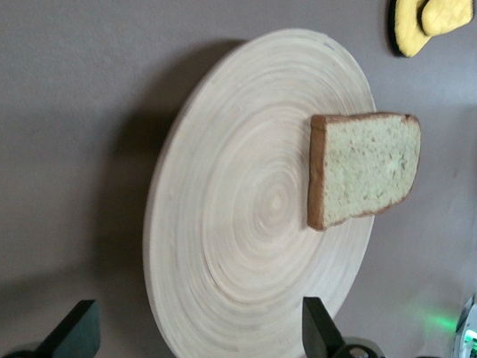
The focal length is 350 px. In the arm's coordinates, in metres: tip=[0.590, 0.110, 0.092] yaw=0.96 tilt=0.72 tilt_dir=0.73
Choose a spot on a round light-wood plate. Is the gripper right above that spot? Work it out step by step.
Round light-wood plate: at (234, 256)
Going straight down, the gripper lands at: (145, 262)
Gap right in the picture ≈ 0.095 m
Gap up in the picture ≈ -0.038 m
Picture right, in the arm's axes = (cos(yaw), sin(yaw)) = (cos(0.96), sin(0.96)) = (0.574, 0.819)
Picture up, in the arm's axes = (-sin(yaw), cos(yaw)) = (-0.819, 0.574)
Move = gap right × picture right + gap up × picture up = 0.095 × (0.574, 0.819) + (-0.038) × (-0.819, 0.574) = (0.086, 0.056) m
New position = tip + move = (0.590, 0.110) + (0.086, 0.056) = (0.676, 0.166) m
Distance to move = √(0.086² + 0.056²) = 0.103 m
Lined up (within 0.02 m)? 0.103 ≥ 0.02, so no
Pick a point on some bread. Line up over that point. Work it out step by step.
Bread: at (364, 155)
Going straight down, the gripper lands at: (145, 262)
Gap right in the picture ≈ 0.247 m
Gap up in the picture ≈ 0.033 m
Picture right, in the arm's axes = (cos(yaw), sin(yaw)) = (cos(0.96), sin(0.96)) = (0.574, 0.819)
Picture up, in the arm's axes = (-sin(yaw), cos(yaw)) = (-0.819, 0.574)
Move = gap right × picture right + gap up × picture up = 0.247 × (0.574, 0.819) + 0.033 × (-0.819, 0.574) = (0.115, 0.221) m
New position = tip + move = (0.590, 0.110) + (0.115, 0.221) = (0.705, 0.331) m
Distance to move = √(0.115² + 0.221²) = 0.249 m
Lined up to begin with (within 0.02 m)? 0.249 ≥ 0.02, so no
